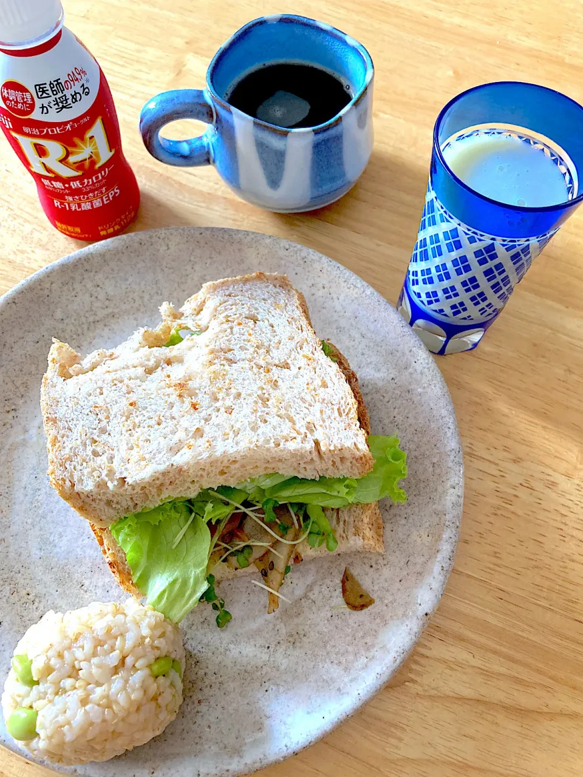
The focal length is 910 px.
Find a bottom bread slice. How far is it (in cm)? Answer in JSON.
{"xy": [340, 519], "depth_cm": 38.6}
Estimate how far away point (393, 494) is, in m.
0.381
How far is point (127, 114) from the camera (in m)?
0.494
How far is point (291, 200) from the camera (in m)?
0.436
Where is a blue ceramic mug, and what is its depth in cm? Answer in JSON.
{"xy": [261, 142], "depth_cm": 40.6}
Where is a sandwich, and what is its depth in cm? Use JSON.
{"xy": [218, 447], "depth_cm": 37.4}
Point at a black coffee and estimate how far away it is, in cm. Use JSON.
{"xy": [291, 95], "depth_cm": 43.7}
